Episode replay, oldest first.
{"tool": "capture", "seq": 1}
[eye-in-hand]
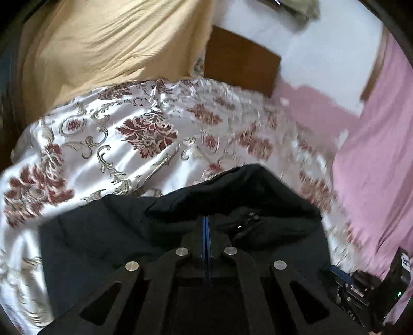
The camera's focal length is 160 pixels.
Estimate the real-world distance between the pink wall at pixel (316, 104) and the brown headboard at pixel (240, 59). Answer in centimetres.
Looks like 69.9 centimeters.
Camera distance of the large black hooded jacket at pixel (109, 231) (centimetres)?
The depth is 15.8 centimeters.
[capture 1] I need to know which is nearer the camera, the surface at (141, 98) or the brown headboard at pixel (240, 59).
That's the surface at (141, 98).
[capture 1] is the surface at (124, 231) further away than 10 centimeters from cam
Yes
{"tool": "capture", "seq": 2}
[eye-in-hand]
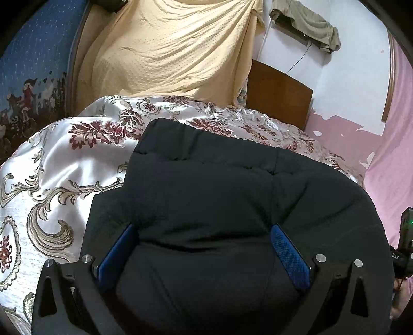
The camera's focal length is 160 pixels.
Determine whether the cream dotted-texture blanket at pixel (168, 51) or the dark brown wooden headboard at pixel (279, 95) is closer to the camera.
It looks like the cream dotted-texture blanket is nearer.
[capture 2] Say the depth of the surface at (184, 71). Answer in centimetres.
Looks like 75.6 centimeters.
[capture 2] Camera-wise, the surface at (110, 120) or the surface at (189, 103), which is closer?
The surface at (110, 120) is nearer.
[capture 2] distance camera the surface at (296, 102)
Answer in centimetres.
121.1 centimeters from the camera.
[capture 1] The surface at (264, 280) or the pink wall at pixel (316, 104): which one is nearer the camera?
the surface at (264, 280)
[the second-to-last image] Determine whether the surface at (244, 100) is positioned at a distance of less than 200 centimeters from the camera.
Yes
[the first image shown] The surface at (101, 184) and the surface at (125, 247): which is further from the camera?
It's the surface at (101, 184).
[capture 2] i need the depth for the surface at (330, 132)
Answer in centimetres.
That's 101.2 centimeters.
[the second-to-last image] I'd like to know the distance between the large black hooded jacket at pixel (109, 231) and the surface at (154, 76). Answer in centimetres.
The distance is about 82.2 centimeters.
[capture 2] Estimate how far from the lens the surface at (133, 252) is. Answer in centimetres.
The surface at (133, 252) sits about 9.1 centimeters away.
